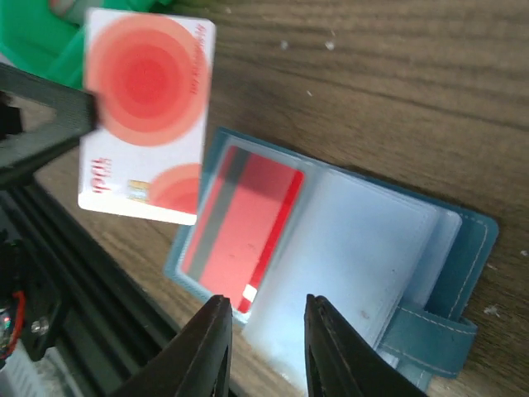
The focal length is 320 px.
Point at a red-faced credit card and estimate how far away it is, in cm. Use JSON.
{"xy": [254, 192], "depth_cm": 18.6}
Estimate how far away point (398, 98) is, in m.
0.162
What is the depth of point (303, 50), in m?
0.199
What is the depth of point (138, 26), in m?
0.130
